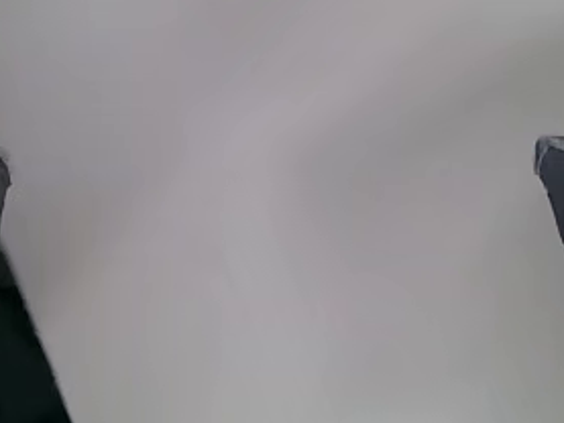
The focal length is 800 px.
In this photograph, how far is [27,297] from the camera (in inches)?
9.33

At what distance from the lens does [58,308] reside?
23.0 cm

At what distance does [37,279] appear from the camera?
0.24 metres

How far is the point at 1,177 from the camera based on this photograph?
0.10 metres

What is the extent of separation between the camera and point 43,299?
23.3 cm
